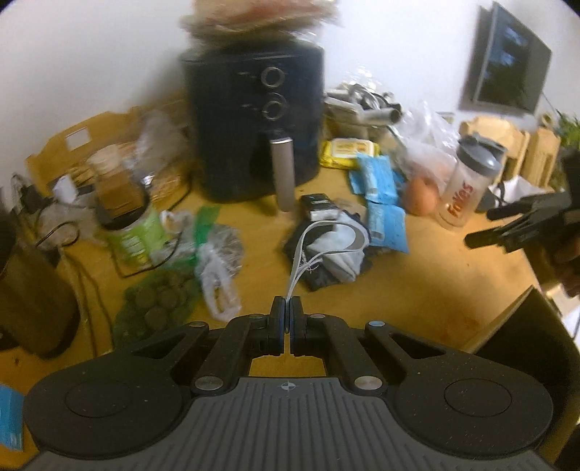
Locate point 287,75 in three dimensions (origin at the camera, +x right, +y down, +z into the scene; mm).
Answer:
(0, -236, 335)

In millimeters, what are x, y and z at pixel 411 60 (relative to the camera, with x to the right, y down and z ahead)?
(452, -658, 745)

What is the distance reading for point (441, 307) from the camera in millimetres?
353

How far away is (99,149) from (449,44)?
128.2 cm

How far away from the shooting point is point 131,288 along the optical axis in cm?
32.3

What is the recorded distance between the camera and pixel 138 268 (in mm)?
386

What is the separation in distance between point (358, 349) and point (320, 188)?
473 mm

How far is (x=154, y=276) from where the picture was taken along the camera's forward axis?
0.341 meters

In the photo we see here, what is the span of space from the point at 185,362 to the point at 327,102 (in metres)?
0.561

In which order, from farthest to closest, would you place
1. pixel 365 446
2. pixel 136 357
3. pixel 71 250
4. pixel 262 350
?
pixel 71 250, pixel 262 350, pixel 136 357, pixel 365 446

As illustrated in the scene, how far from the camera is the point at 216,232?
42.4cm

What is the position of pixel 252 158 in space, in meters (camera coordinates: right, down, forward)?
(-0.058, -0.131, 0.417)

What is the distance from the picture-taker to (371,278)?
39.0 centimetres

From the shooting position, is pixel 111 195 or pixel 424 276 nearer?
pixel 111 195

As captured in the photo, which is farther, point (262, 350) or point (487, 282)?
point (487, 282)

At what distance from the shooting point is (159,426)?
0.132 ft

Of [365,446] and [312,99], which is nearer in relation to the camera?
[365,446]

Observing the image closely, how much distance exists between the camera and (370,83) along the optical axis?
2.029 ft

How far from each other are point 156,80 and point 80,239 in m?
0.437

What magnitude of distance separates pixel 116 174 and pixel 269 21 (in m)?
0.275

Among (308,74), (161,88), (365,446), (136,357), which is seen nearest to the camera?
(365,446)

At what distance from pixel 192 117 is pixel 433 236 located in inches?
18.36

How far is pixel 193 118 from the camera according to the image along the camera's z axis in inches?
14.97
